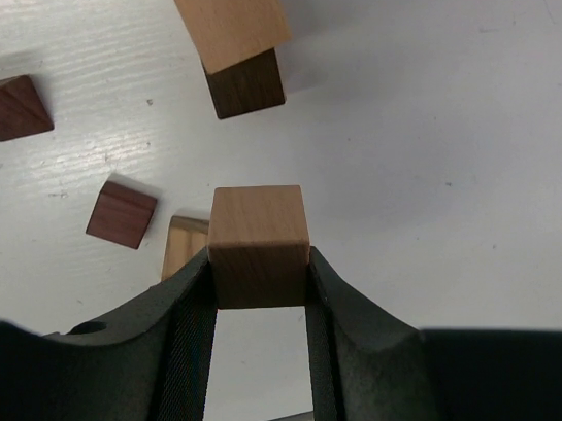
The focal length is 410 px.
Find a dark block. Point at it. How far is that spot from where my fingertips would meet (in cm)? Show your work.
Where the fingertips would meet: at (261, 249), depth ≈ 14.9 cm
Dark block: at (122, 213), depth ≈ 21.9 cm
Ahead = object depth - fingertip depth = 21.9 - 14.9 = 7.0 cm
Right of the fingertips ≈ -7.9 cm
Down from the fingertips ≈ -1.1 cm
Total distance = √(ahead² + right² + down²) = √(7.0² + (-7.9)² + (-1.1)²) = 10.6 cm
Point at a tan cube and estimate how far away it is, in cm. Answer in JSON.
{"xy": [228, 2], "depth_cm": 12.1}
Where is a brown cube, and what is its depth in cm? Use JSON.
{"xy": [5, 108], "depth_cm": 18.1}
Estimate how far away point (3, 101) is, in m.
0.176
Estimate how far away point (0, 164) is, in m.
0.211
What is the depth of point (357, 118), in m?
0.224
